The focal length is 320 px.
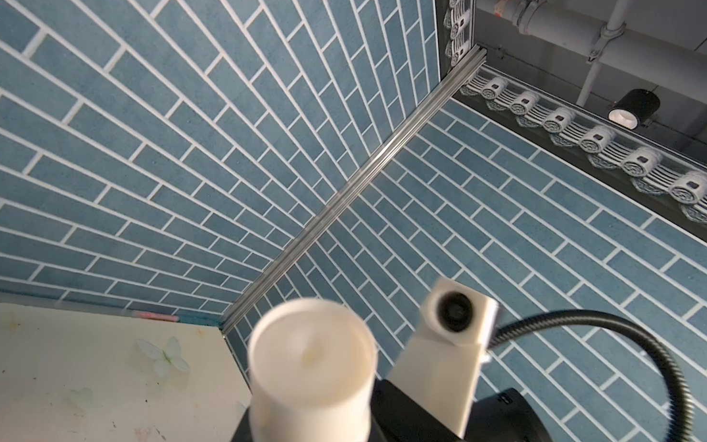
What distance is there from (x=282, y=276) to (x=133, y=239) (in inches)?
16.05

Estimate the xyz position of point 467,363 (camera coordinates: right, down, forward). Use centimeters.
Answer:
(6.1, 7.5, 18.9)

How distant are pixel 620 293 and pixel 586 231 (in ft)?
0.373

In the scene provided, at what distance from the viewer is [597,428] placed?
599 mm

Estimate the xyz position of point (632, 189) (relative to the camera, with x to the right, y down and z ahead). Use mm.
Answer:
(511, -55, 698)

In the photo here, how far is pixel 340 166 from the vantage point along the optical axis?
0.798 m

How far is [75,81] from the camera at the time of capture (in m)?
0.340

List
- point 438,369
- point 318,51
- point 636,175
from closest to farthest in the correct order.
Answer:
point 438,369 → point 318,51 → point 636,175

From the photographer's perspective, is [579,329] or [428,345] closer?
[428,345]

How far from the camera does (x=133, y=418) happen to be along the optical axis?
0.433 meters

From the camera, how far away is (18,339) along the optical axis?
1.215 ft

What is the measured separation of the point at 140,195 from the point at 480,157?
0.717 m

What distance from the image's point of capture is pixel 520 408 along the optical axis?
0.241 m

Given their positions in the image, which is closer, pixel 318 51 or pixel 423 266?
pixel 318 51

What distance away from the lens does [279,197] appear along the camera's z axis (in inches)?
28.07

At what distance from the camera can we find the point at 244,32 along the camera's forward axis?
17.58 inches

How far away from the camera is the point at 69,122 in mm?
356

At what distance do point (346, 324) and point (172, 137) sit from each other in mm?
503

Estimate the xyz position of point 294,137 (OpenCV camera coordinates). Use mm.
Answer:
(-123, -152, 633)

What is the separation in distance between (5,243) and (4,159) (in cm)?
12.9

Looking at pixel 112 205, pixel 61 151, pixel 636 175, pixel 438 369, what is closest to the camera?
pixel 438 369

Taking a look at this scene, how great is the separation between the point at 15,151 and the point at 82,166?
2.76 inches
